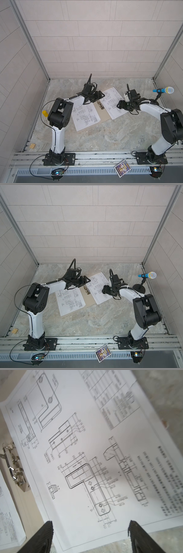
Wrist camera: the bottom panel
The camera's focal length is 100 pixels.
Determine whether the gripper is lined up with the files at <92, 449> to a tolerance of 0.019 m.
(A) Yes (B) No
B

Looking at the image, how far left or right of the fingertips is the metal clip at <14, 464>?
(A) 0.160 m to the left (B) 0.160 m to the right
A

